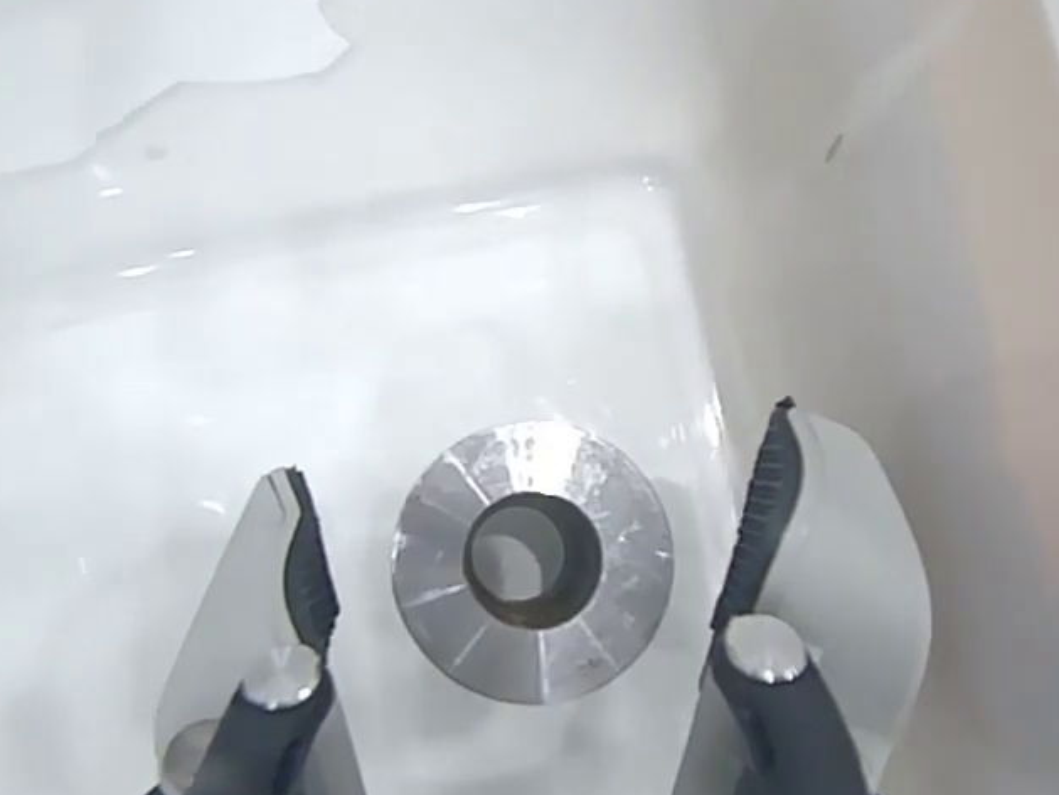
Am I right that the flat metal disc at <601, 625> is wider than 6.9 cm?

no

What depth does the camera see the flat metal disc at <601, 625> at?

10.7 cm

